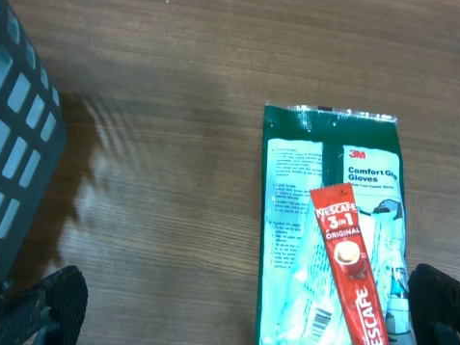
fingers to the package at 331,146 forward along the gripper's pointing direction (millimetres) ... 203
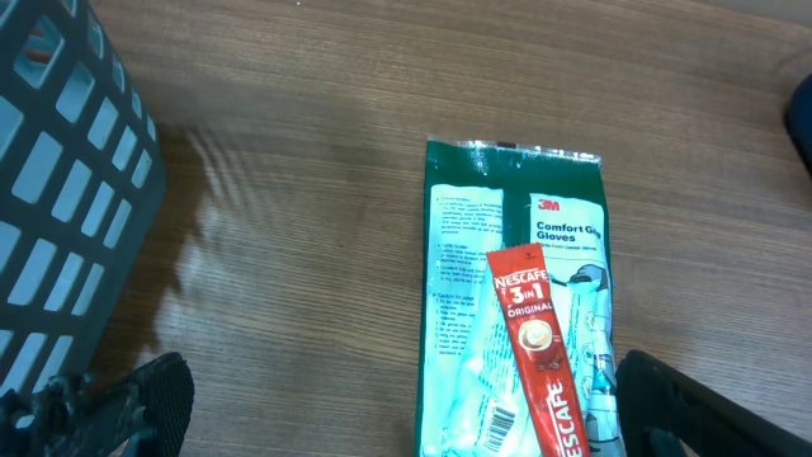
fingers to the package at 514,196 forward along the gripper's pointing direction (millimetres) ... 202
